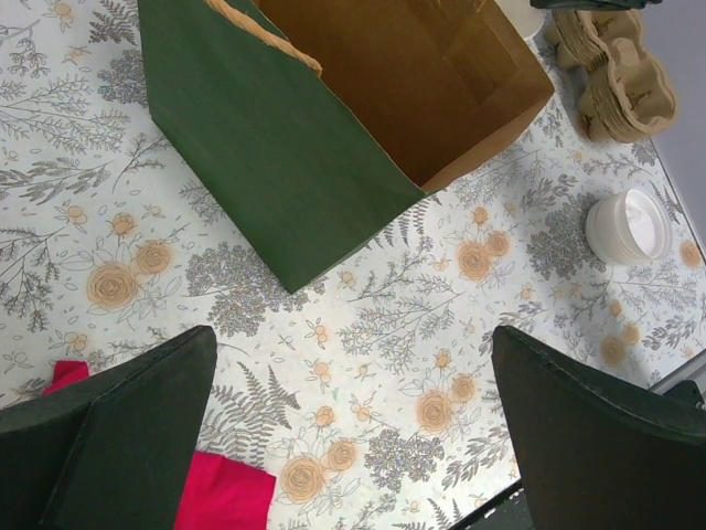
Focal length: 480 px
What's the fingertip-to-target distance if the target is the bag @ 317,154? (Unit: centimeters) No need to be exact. 13
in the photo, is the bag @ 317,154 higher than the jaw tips yes
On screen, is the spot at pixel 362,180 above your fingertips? yes
